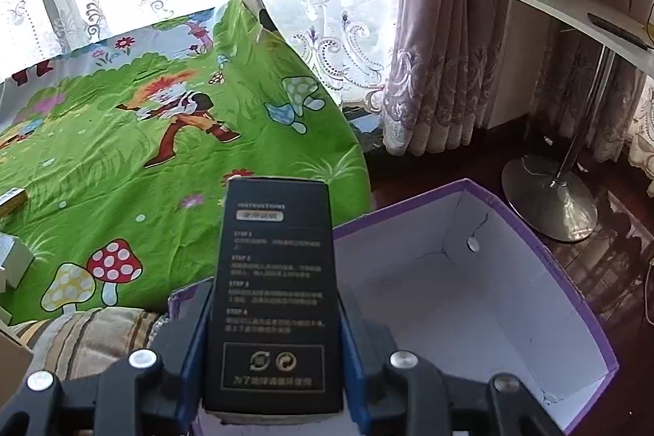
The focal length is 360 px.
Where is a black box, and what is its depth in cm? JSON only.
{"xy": [274, 325], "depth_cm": 9.6}
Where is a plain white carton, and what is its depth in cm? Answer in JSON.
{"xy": [466, 289], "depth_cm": 35.5}
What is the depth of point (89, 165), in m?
0.426
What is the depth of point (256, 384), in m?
0.086
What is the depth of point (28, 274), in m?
0.309
